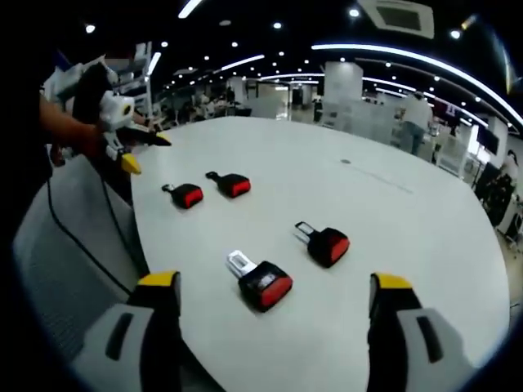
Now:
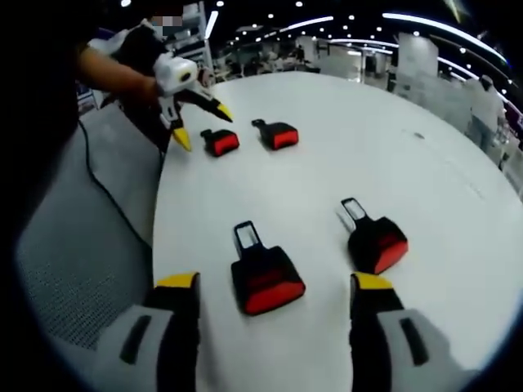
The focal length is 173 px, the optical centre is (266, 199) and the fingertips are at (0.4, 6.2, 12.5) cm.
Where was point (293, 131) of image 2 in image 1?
[246, 181]
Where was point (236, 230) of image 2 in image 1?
[228, 259]
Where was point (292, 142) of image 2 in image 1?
[247, 189]
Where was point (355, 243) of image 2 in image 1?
[312, 248]
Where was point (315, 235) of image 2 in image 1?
[283, 250]
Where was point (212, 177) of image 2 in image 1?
[188, 226]
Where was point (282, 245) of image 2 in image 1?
[267, 260]
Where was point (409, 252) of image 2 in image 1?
[350, 245]
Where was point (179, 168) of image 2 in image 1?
[154, 220]
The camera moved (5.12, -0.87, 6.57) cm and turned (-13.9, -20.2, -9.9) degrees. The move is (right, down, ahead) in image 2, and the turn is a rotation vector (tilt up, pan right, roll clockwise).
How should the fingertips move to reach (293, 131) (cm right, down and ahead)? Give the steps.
In image 1: (246, 181)
Lens distortion: too large to triangulate
Depth ~ 26.8 cm
Right of the camera ~ 4.5 cm
Down from the camera ~ -11.3 cm
From the fingertips = (right, down, depth) - fingertips = (4.5, -11.3, 26.8) - (0.4, 6.2, 12.5) = (4.1, -17.5, 14.3) cm
Between the fingers? no
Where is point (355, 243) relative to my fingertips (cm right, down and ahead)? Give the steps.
In image 1: (312, 248)
Lens distortion: too large to triangulate
Depth ~ 13.8 cm
Right of the camera ~ 8.1 cm
Down from the camera ~ 4.0 cm
From the fingertips = (right, down, depth) - fingertips = (8.1, 4.0, 13.8) - (0.4, 6.2, 12.5) = (7.7, -2.2, 1.3) cm
Between the fingers? no
